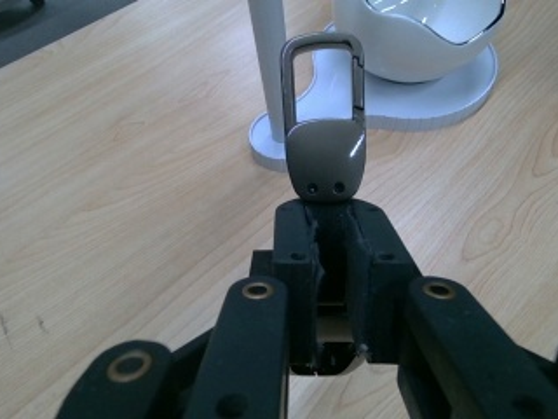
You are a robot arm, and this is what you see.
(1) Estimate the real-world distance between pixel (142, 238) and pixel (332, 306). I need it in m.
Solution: They're about 0.21 m apart.
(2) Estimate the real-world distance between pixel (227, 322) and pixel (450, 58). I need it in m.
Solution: They're about 0.28 m apart.
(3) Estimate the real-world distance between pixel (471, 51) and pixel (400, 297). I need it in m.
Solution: They're about 0.27 m apart.
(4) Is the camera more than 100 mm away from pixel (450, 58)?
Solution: Yep
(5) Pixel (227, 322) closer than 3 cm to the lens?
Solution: Nope
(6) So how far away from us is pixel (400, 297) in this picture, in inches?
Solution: Looks like 3 in.
